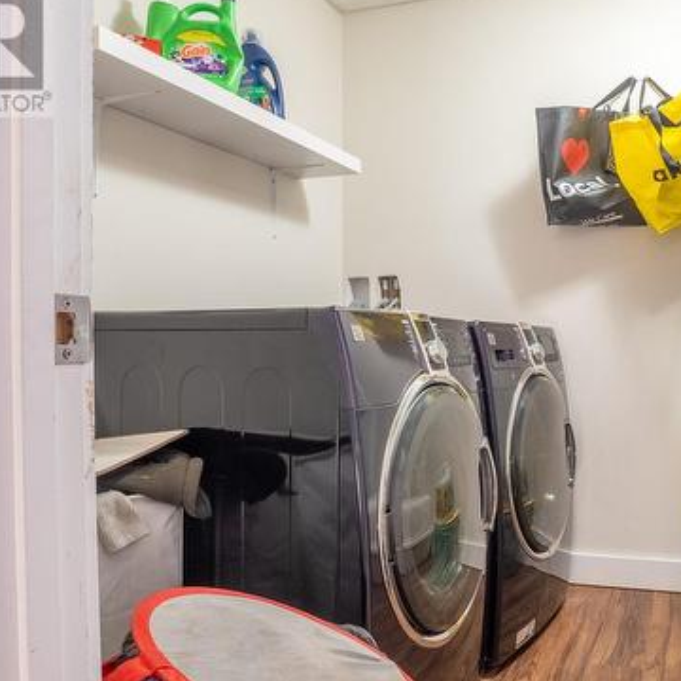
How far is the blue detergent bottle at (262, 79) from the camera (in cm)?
210.7
